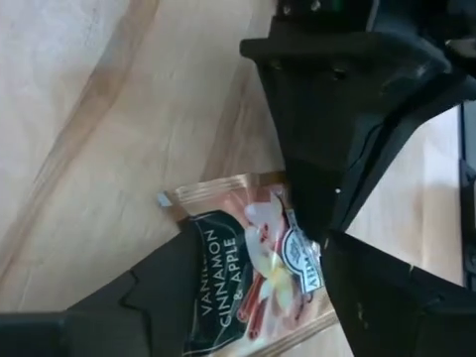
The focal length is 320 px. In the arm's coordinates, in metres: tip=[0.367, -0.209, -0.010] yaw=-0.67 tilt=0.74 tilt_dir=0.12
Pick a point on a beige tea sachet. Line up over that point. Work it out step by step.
Beige tea sachet: at (247, 273)
Going straight down, the gripper lands at: (255, 238)
Error right in the picture: about -0.008 m
Error up in the picture: about -0.010 m
Picture right, in the arm's axes = (cos(yaw), sin(yaw)) = (cos(-0.67), sin(-0.67)) = (0.784, -0.621)
Picture up, in the arm's axes = (-sin(yaw), cos(yaw)) = (0.621, 0.784)
Move = error right * picture right + error up * picture up = -0.008 * (0.784, -0.621) + (-0.010) * (0.621, 0.784) = (-0.012, -0.003) m
New position = tip + move = (0.367, -0.209) + (-0.012, -0.003) = (0.355, -0.212) m
Distance to move = sqrt((-0.012)^2 + (-0.003)^2) = 0.012 m
Lined up before moving (within 0.02 m)? 0.012 < 0.02, so yes
